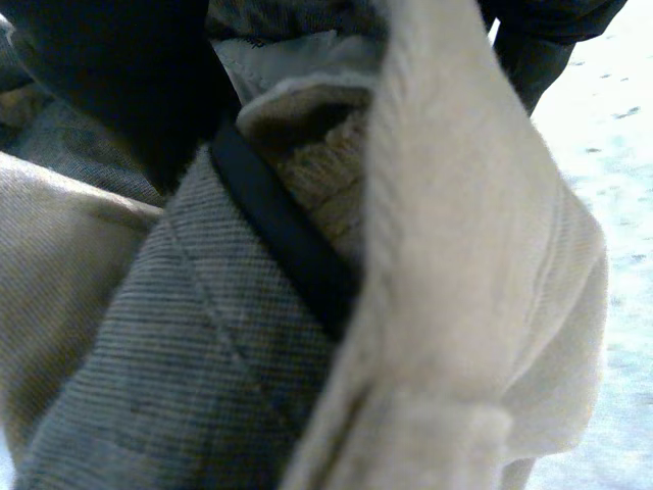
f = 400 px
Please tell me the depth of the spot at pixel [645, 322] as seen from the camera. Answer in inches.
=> I'd say 17.2 inches.
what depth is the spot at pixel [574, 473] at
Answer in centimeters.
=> Around 45.0 centimeters.
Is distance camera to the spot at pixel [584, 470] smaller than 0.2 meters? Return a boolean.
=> false
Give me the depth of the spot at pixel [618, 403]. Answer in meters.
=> 0.440 meters or so.
